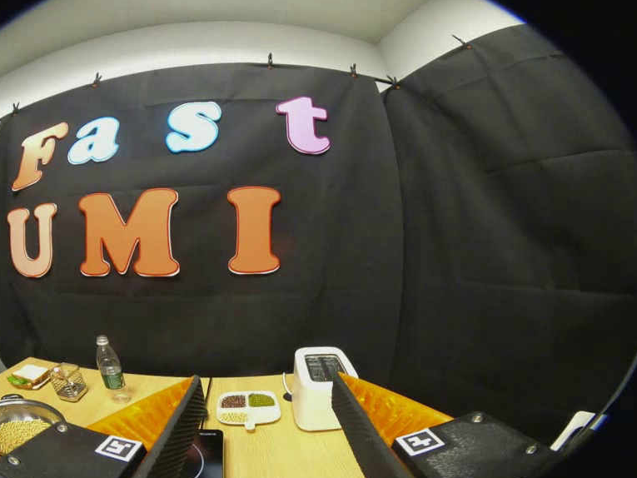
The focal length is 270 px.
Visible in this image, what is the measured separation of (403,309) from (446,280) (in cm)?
23.8

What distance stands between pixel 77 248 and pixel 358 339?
109.9cm

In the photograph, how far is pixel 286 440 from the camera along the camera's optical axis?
0.41 m

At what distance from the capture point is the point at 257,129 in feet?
2.83

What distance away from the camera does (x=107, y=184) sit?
68.2 centimetres

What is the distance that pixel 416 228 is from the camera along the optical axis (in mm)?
965

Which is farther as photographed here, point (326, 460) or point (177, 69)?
point (177, 69)

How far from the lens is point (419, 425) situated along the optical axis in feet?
0.26

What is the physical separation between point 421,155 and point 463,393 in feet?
3.16

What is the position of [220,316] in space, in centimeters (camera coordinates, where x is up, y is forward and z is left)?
(-28.5, 79.3, 31.4)

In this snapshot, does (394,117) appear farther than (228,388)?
Yes

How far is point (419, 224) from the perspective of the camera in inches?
37.71

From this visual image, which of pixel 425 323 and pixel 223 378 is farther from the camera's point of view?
pixel 425 323

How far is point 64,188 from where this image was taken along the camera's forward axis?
24.35 inches

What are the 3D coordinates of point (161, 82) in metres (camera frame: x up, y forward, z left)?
(0.760, 0.772, 0.581)

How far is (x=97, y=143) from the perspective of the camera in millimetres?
675

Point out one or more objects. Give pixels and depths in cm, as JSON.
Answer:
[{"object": "toaster", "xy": [316, 386], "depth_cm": 44.4}]

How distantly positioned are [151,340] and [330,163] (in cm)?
95.0
